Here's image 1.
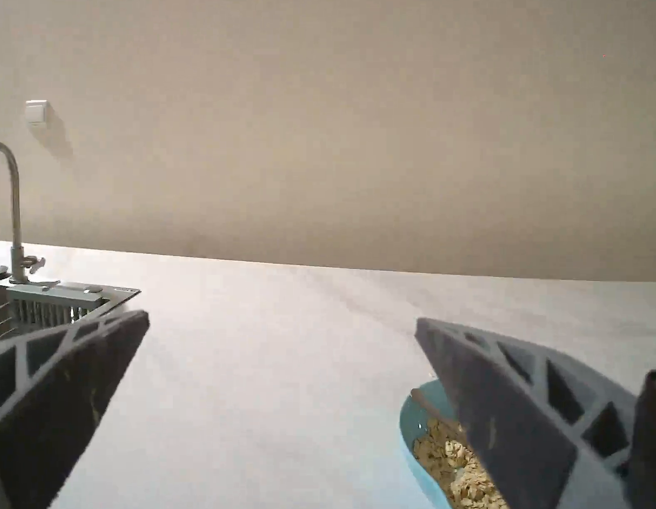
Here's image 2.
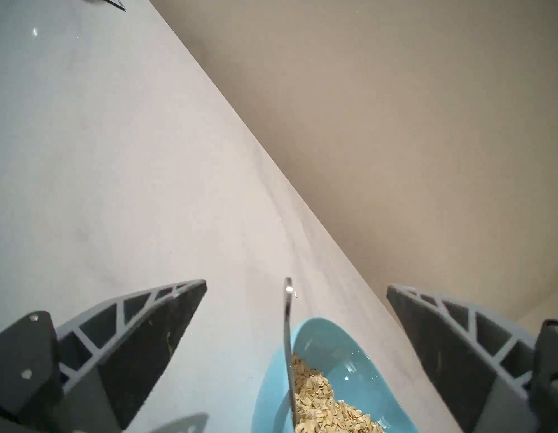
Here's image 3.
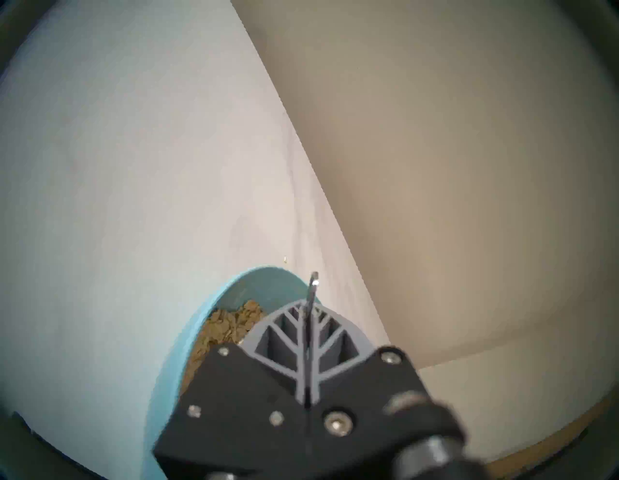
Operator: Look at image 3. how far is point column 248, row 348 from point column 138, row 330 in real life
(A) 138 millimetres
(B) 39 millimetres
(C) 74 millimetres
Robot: (C) 74 millimetres
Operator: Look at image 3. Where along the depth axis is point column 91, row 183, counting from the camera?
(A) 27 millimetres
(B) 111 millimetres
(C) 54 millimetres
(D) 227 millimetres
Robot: (B) 111 millimetres
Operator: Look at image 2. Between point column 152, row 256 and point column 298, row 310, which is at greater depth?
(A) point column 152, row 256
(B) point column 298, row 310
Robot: (B) point column 298, row 310
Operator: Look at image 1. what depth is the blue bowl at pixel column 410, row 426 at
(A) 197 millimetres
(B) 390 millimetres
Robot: (B) 390 millimetres
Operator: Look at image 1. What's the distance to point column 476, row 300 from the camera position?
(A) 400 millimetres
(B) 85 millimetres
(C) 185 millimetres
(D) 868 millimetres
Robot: (D) 868 millimetres
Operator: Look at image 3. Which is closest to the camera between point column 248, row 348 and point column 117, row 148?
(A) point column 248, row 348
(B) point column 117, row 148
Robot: (A) point column 248, row 348
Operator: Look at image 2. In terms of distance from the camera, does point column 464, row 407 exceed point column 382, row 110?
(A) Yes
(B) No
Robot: (B) No
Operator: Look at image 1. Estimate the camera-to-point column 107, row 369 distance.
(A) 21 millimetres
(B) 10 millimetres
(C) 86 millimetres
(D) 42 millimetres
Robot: (C) 86 millimetres
